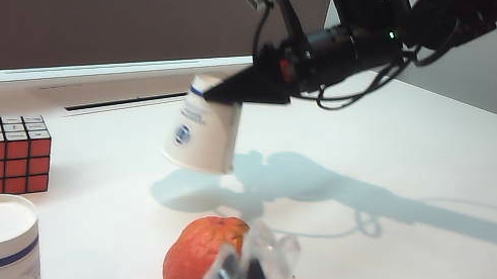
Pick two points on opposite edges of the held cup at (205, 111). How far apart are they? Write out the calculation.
Real span ≈ 9.5 cm
Edge pixels: (197, 170), (210, 75)
Apparent span = √((210 − 197)² + (170 − 75)²) = 96 px
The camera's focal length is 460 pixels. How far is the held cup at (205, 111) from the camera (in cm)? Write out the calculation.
Distance from the camera = focal length × real span / apparent span = 460 × 9.5 / 96 = 45.5 cm
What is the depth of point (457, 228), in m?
0.551
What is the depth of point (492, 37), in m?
1.287
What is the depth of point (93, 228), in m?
0.418
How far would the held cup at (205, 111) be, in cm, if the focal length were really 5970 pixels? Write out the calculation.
Distance from the camera = focal length × real span / apparent span = 5970 × 9.5 / 96 = 590.8 cm
